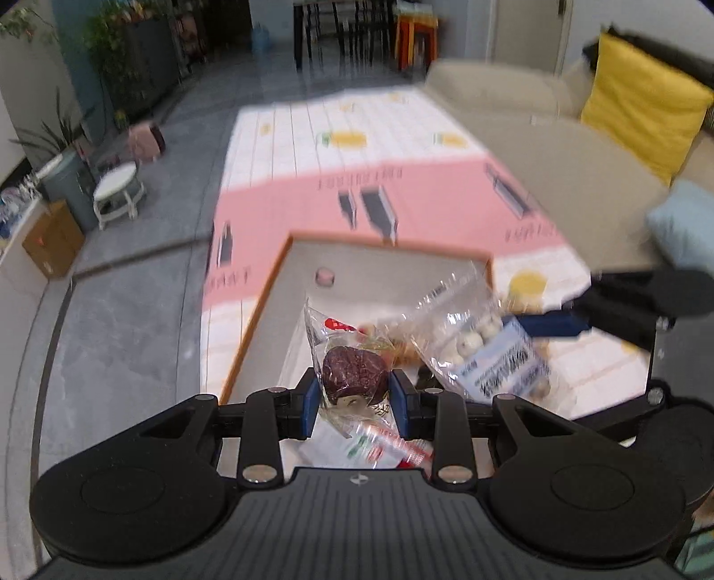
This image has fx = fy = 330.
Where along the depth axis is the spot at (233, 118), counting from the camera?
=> Approx. 182.0 centimetres.
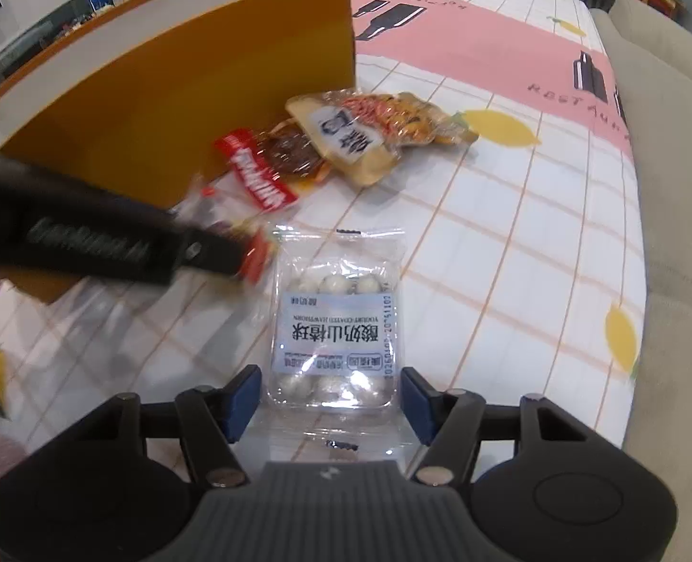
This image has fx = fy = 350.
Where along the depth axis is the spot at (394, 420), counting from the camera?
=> Approx. 15.0 centimetres.
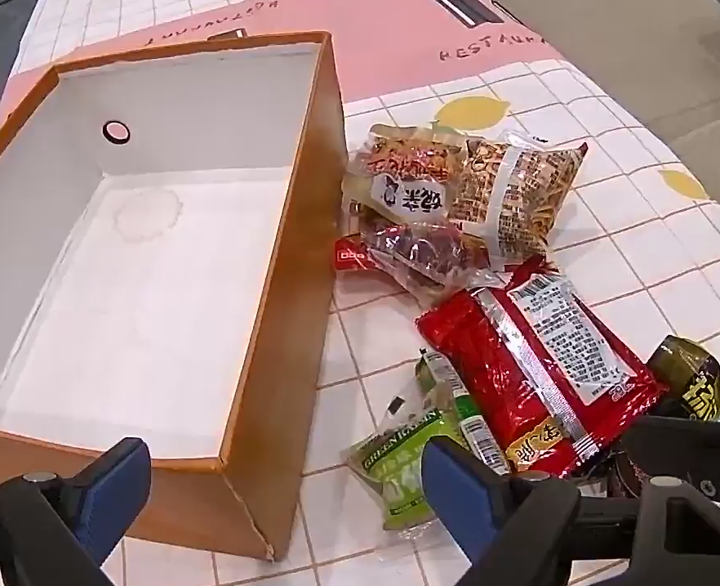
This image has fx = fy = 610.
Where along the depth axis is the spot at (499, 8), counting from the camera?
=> Approx. 62.1 centimetres.
